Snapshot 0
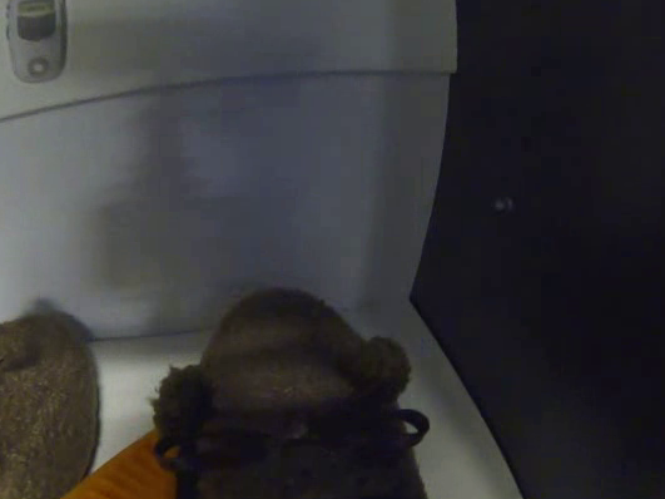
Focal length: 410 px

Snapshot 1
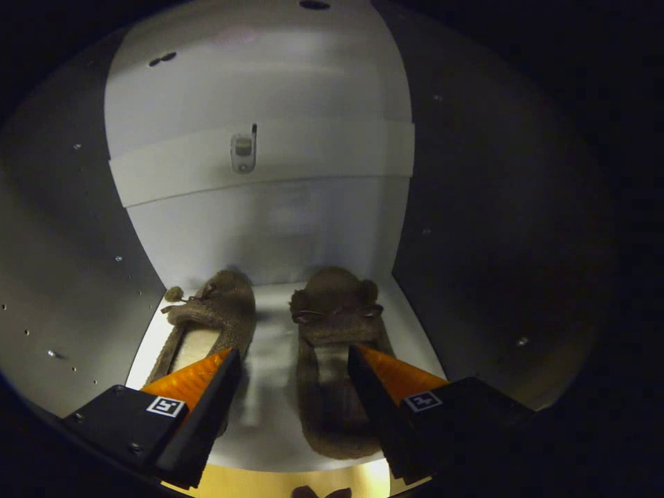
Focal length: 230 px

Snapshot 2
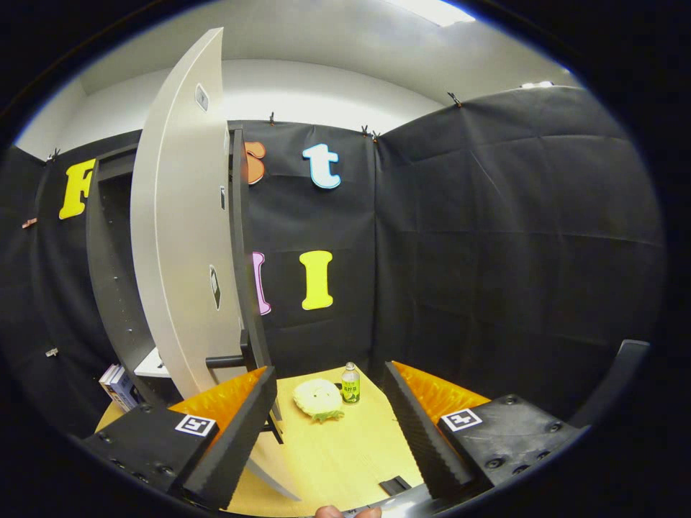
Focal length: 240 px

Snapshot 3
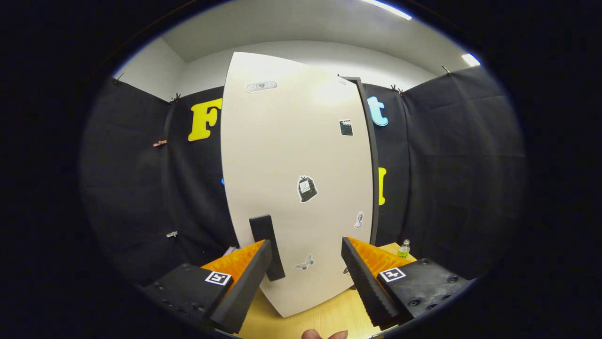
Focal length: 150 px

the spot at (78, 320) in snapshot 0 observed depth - 221 mm
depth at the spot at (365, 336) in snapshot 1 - 203 mm
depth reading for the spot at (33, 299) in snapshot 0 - 199 mm
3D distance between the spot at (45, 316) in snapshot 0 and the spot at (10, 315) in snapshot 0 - 28 mm
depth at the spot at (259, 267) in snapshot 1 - 307 mm
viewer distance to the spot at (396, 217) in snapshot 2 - 1092 mm
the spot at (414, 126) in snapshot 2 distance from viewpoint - 851 mm
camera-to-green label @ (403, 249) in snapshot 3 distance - 600 mm
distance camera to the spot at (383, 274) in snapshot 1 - 349 mm
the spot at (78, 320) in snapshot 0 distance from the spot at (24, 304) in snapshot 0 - 38 mm
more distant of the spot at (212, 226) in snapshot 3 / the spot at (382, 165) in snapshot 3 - the spot at (382, 165) in snapshot 3
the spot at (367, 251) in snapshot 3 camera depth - 108 mm
